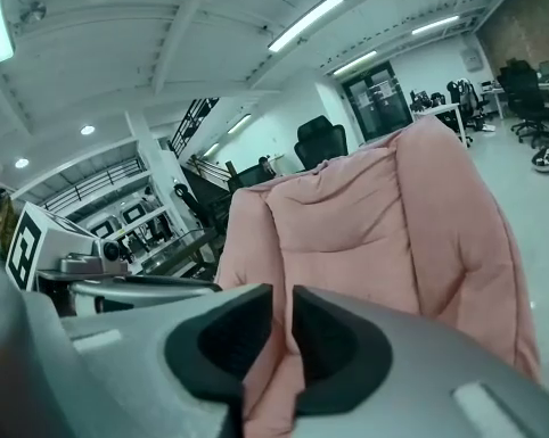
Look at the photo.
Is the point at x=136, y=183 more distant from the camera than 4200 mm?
No
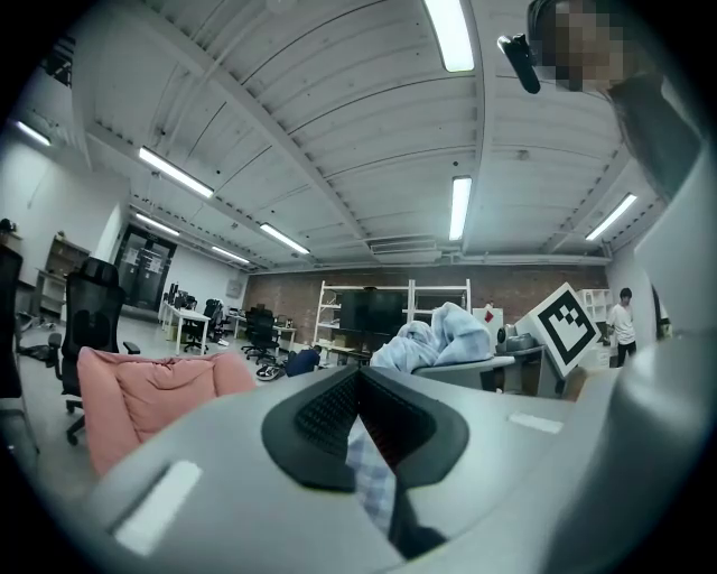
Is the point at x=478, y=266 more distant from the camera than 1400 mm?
Yes
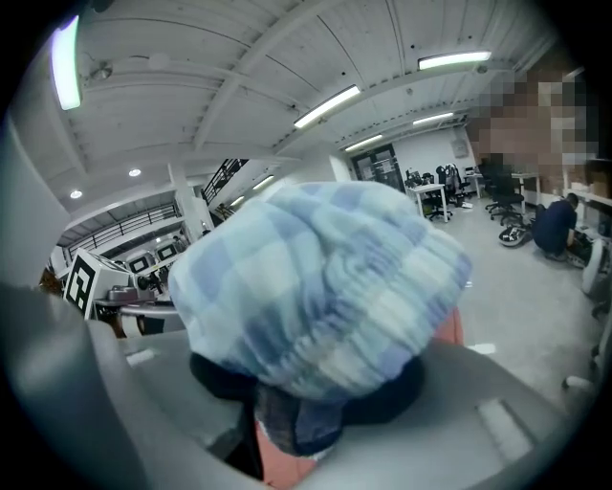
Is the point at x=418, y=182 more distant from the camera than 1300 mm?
Yes
